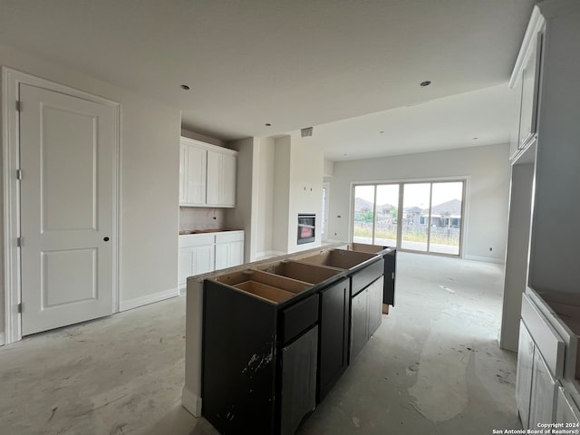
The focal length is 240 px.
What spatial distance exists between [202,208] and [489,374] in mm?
4398

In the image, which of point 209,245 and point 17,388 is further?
point 209,245

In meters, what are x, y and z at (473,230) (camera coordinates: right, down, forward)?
(4.83, 0.35, 6.36)

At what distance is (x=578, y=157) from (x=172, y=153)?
3805mm

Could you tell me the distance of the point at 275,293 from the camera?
158 cm

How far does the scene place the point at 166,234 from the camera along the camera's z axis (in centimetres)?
329

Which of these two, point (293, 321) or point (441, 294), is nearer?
point (293, 321)

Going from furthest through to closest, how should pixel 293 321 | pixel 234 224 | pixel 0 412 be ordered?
pixel 234 224 → pixel 0 412 → pixel 293 321

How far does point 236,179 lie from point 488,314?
14.5 feet

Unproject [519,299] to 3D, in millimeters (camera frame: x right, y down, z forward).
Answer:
(2125, 759, 2234)

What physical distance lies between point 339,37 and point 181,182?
299 centimetres

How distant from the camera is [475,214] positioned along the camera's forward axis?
6340 millimetres

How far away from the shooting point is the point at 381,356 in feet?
7.09

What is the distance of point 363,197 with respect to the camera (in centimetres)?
814

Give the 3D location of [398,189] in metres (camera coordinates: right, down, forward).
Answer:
(3.33, -0.85, 7.43)

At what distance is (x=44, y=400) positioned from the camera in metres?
1.59

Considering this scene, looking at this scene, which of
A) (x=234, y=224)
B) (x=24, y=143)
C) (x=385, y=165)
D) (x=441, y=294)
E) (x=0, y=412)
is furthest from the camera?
(x=385, y=165)

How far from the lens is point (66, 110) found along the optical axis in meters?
2.39

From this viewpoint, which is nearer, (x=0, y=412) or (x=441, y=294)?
(x=0, y=412)

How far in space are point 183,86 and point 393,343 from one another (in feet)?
11.5

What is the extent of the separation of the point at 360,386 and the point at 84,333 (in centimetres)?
264

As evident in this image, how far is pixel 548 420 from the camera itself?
0.99m

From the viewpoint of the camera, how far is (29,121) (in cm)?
219
